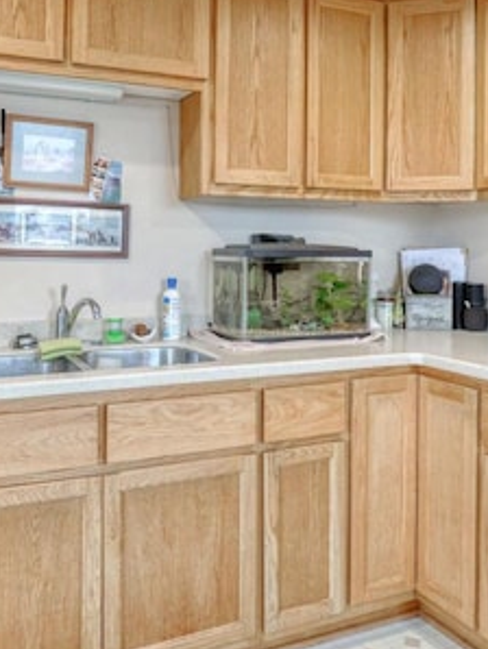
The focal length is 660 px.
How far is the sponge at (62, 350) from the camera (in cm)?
204.1
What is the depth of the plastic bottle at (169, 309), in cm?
237.7
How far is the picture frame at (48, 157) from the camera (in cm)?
227.3
